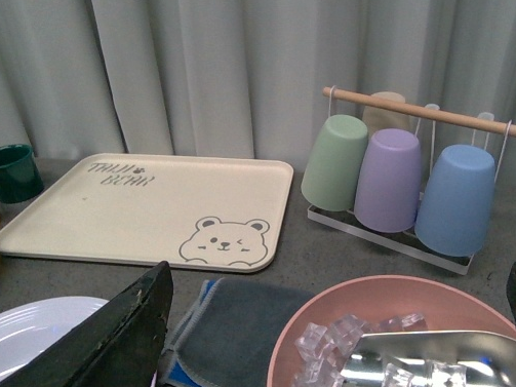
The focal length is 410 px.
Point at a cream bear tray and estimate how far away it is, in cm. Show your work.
Position in the image: (191, 211)
Edge pixels: (33, 201), (282, 218)
Apparent span = sqrt((282 - 33)^2 + (218 - 201)^2) = 250 px
True span ≈ 38.9 cm
Distance = focal length * true span / apparent span = 410 * 38.9 / 250 = 63.8 cm
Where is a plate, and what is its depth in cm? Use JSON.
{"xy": [4, 342], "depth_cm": 39.6}
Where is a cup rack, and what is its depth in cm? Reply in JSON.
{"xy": [405, 242], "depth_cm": 52.3}
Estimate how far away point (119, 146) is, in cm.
74.4
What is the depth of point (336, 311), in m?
0.35
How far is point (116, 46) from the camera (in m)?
0.61
